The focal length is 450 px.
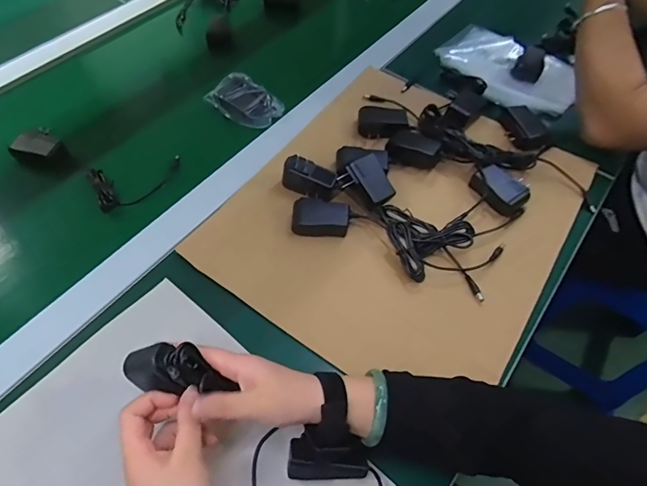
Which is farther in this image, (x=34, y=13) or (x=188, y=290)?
(x=34, y=13)

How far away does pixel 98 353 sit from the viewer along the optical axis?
45.8 centimetres

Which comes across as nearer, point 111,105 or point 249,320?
point 249,320

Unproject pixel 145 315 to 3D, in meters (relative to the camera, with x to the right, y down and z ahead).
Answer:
(-0.203, 0.083, 0.498)

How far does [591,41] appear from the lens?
2.357 ft

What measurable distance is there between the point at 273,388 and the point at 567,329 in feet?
3.577

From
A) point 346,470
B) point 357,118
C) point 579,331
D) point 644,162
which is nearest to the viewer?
point 346,470

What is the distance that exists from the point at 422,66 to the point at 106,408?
682 millimetres

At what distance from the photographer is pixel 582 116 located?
0.745 metres

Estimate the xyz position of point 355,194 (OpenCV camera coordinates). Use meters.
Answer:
(0.041, -0.064, 0.599)

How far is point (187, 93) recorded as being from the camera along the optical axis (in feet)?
2.387

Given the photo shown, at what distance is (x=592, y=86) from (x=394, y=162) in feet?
0.965

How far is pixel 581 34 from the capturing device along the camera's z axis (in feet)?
2.425

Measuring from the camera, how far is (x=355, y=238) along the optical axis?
589 mm

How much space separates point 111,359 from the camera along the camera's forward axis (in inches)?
18.13

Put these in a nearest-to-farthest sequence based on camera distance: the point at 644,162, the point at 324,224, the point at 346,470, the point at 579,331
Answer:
the point at 346,470 → the point at 324,224 → the point at 644,162 → the point at 579,331

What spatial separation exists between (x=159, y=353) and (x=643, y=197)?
0.836m

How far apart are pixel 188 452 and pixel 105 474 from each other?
124 mm

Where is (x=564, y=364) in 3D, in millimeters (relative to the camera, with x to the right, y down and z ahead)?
(576, 291, 1135)

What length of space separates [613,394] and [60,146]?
4.249 feet

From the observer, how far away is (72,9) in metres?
0.966

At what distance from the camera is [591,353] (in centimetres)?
127.0

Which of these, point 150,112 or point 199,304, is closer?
point 199,304
